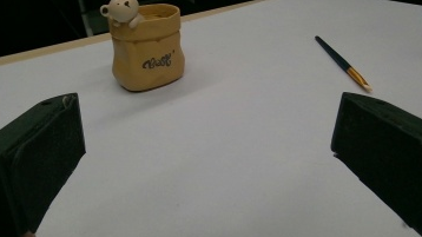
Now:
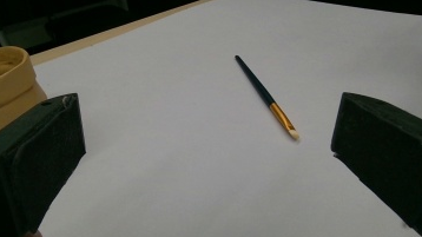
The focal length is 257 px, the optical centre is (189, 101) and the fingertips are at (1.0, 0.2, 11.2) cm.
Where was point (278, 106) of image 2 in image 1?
[355, 70]
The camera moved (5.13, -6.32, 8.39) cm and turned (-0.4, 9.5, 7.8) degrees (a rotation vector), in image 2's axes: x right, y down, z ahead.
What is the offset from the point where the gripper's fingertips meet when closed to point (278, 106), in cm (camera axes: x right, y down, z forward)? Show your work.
Match in image 1: (355, 70)
Lens distortion: small
Without the rotation = (355, 70) rotated by (0.4, -9.5, -7.8) degrees = (295, 53)
Disparity in y = 53 - 106 = -53 px
Pixels from centre = 53 - 101 = -48 px
Depth = (focal length * move down - pixels from centre * move ahead) / disparity = (257 * (-6.32) - (-48) * 8.39) / (-53) = (-1624.24 - (-402.72)) / (-53) = -1221.52 / (-53) = 23.0 cm
Right of the camera = (x - centre x) * depth / focal length = (278 - 189) * 23.0 / 257 = 8.0 cm
Down from the camera = (y - centre y) * depth / focal length = (106 - 101) * 23.0 / 257 = 0.4 cm
From the fingertips = (right, down, depth) - fingertips = (8.0, 0.4, 23.0) - (1.0, 0.2, 11.2) = (7.0, 0.2, 11.8) cm
Would closing now pinch that exact spot? no
